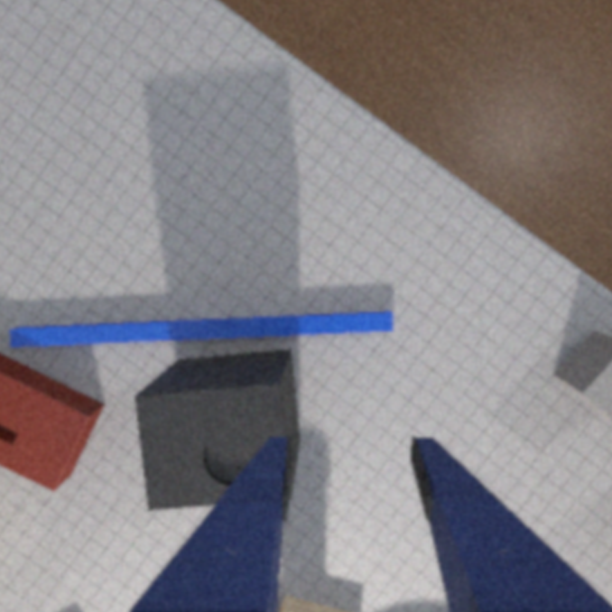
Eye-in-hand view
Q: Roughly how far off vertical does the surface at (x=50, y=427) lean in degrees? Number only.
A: 90
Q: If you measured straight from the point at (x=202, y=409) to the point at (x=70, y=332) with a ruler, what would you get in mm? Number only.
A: 101
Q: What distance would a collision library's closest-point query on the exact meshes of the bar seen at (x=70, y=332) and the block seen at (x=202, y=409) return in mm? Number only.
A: 9
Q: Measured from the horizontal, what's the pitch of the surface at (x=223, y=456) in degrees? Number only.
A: 0
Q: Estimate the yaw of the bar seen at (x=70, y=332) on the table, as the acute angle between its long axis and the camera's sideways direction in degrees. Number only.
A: 3
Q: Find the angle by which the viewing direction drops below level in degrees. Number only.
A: 81
